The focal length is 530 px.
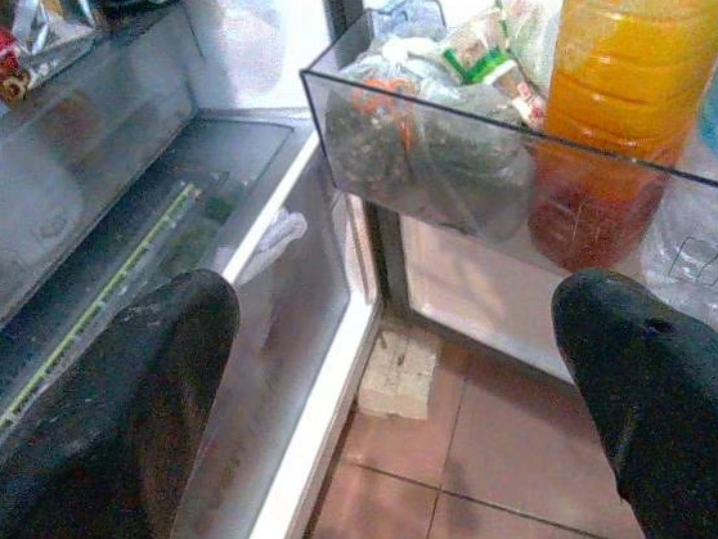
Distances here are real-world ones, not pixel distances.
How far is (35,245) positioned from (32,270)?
0.02 meters

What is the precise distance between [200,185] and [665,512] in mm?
435

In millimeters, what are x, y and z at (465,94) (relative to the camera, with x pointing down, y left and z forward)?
(-97, -59, 293)

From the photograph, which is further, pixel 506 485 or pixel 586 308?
pixel 506 485

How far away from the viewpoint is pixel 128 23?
0.40 metres

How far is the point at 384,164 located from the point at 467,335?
396mm

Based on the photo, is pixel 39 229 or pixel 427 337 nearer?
pixel 39 229

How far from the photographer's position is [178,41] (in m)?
0.45

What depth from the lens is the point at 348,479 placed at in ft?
2.12

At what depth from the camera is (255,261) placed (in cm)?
39.2

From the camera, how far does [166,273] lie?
1.285 ft

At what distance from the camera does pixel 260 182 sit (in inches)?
17.48

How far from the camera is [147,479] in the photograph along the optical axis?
0.214 ft

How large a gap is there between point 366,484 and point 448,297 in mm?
249

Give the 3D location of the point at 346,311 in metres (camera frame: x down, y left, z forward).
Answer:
(0.055, 0.016, 0.671)

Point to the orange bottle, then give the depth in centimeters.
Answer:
(633, 80), 19.8 centimeters

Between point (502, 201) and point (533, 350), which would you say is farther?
point (533, 350)

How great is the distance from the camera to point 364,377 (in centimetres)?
70.7
